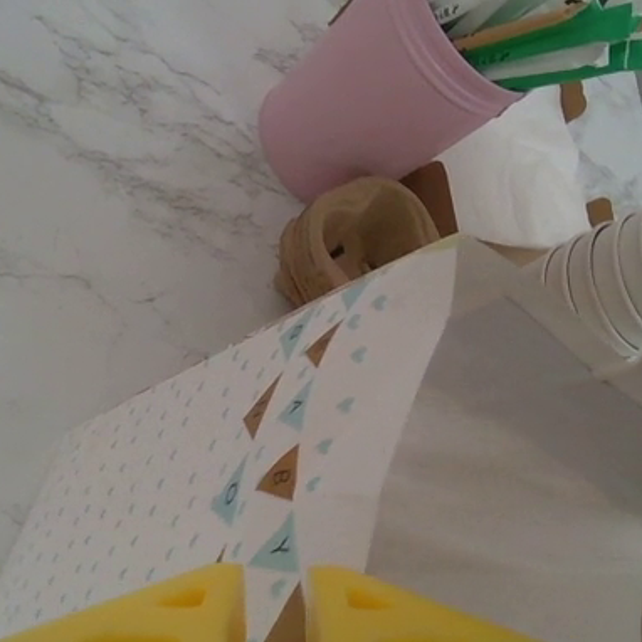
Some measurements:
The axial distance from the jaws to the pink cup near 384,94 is 338 mm.
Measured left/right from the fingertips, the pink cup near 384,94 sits 56 mm right.
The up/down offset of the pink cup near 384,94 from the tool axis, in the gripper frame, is 41 mm up.
